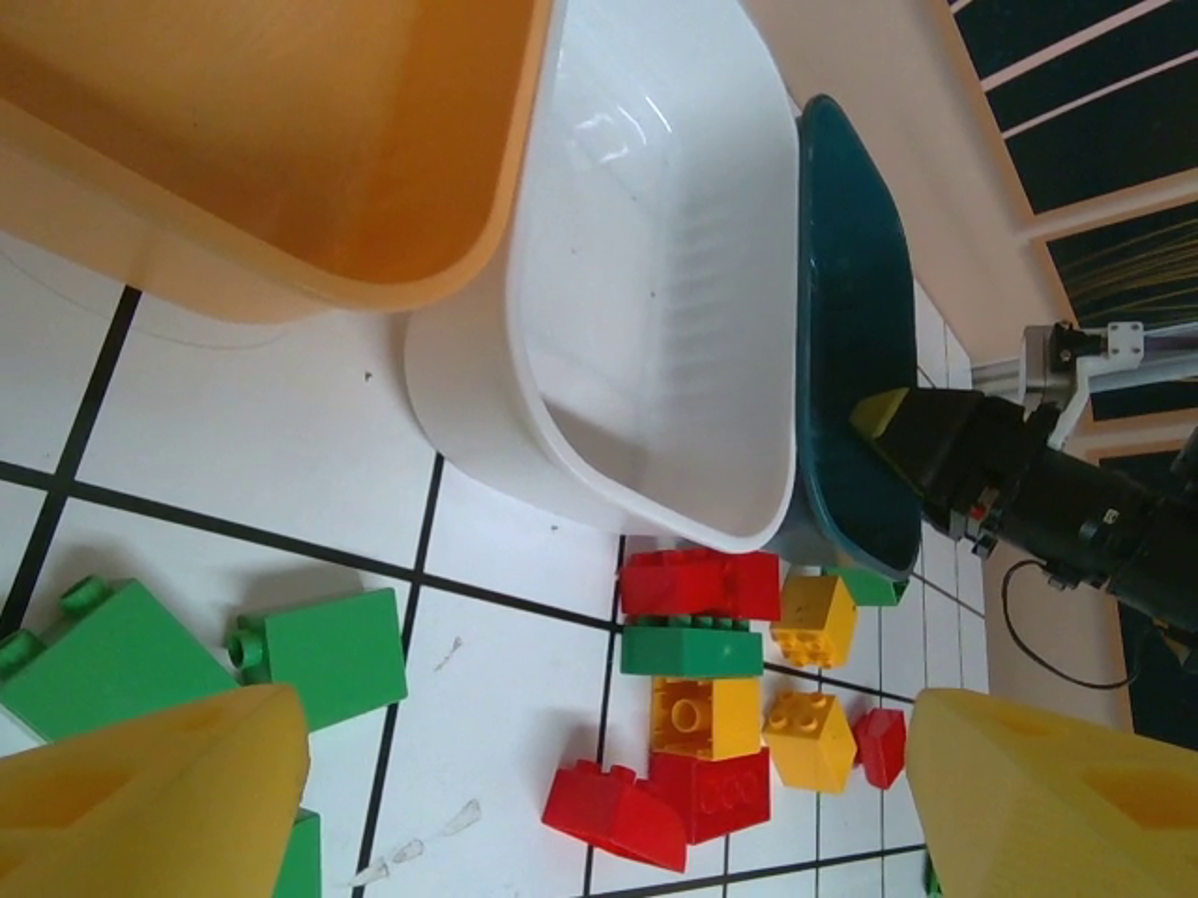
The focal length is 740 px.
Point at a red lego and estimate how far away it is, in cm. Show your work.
Location: (613, 812)
Edge pixels: (551, 788), (684, 832)
Size in the image = sqrt((684 - 551)^2 + (832 - 788)^2) = 140 px
Real size: about 5.1 cm
Depth = focal length * real size / size in the image = 740 * 5.1 / 140 = 27.0 cm
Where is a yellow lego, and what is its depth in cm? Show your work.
Location: (701, 719)
Edge pixels: (652, 718), (759, 718)
Size in the image = 759 - 652 = 107 px
Real size: about 4.7 cm
Depth = focal length * real size / size in the image = 740 * 4.7 / 107 = 32.5 cm
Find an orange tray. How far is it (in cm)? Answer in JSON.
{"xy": [264, 159], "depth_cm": 20.9}
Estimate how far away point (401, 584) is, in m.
0.229
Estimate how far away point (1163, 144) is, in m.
0.536
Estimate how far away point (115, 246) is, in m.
0.151
